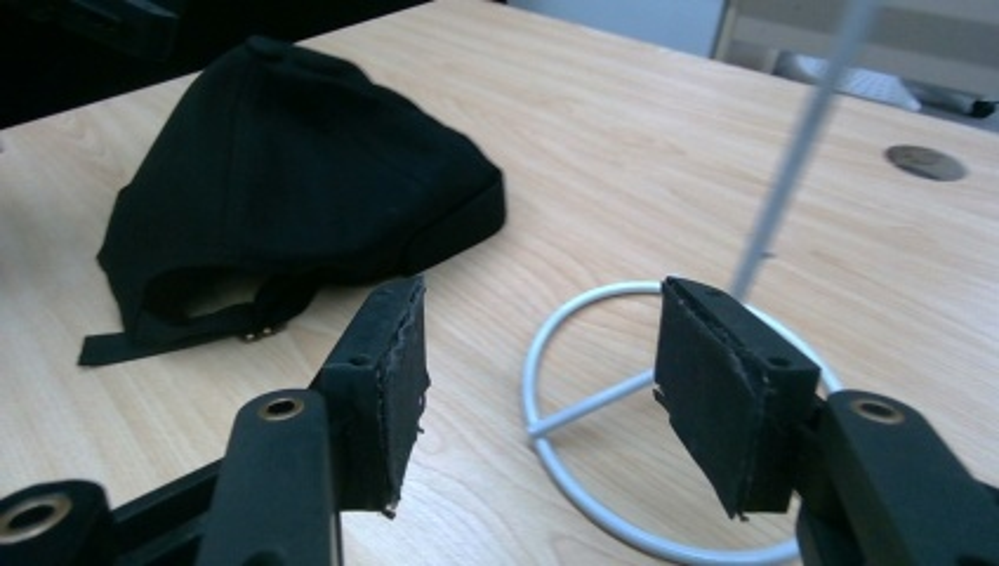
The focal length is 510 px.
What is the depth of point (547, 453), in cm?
19.6
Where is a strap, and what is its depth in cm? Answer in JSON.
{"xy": [177, 326], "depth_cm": 24.2}
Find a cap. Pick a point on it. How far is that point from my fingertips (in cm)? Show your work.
Where the fingertips would meet: at (538, 322), depth ≈ 11.2 cm
Cap: at (283, 166), depth ≈ 23.0 cm
Forward = object depth - fingertip depth = 23.0 - 11.2 = 11.8 cm
Right of the fingertips ≈ -10.5 cm
Down from the fingertips ≈ -6.1 cm
Straight-line distance = √(forward² + right² + down²) = √(11.8² + (-10.5)² + (-6.1)²) = 16.9 cm
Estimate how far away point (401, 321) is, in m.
0.085
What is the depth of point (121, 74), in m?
0.494
